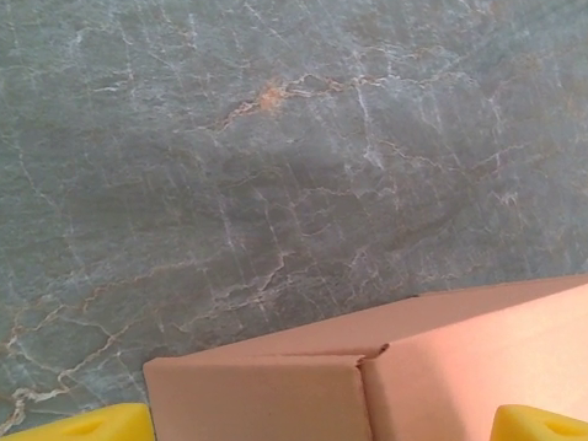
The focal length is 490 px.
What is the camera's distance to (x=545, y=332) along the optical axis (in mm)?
127

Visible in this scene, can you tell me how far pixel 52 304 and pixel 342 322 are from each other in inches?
3.78

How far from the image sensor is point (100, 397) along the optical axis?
0.151 meters

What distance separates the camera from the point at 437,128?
30.4 cm

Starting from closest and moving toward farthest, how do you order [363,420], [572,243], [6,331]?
[363,420], [6,331], [572,243]

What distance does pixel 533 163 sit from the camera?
1.243 ft

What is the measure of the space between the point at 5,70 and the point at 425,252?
208mm

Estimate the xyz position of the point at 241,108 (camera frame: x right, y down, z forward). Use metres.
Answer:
(-0.022, -0.048, 0.212)

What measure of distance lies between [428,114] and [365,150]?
2.75 inches

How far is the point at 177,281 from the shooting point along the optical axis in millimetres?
176

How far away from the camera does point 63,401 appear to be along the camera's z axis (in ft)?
0.476

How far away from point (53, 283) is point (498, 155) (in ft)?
0.995

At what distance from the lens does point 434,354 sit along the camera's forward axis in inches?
3.90

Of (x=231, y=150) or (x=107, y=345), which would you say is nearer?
(x=107, y=345)

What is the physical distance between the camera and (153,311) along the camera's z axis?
168 millimetres

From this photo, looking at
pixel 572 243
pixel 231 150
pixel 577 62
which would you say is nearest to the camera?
pixel 231 150

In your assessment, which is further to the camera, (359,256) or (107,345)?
(359,256)

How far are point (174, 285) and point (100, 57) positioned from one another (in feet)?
0.281

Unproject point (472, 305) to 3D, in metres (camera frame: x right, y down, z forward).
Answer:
(0.055, 0.026, 0.145)

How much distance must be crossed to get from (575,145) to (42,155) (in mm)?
447

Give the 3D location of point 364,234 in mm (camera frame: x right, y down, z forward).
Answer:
(36, 7, 242)

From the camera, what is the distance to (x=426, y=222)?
275 mm
